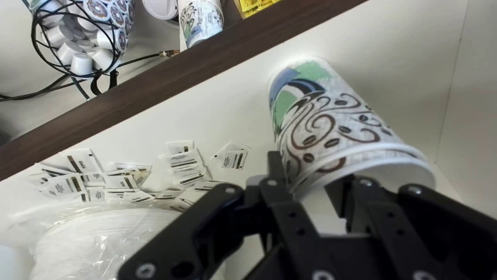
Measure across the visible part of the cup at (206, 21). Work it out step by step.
Physical size ~ 8.2 cm
Edges: (180, 24), (223, 20)
Size in pixels = sqrt((223 - 180)**2 + (24 - 20)**2) = 43 px
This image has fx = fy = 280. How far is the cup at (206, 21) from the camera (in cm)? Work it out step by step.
Depth = focal length * physical size / size in pixels = 280 * 8.2 / 43 = 53.4 cm
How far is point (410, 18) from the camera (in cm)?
22.0
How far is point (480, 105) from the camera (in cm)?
26.6
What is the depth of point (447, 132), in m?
0.345
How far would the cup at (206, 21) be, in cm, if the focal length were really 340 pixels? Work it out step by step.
Depth = focal length * physical size / size in pixels = 340 * 8.2 / 43 = 64.8 cm
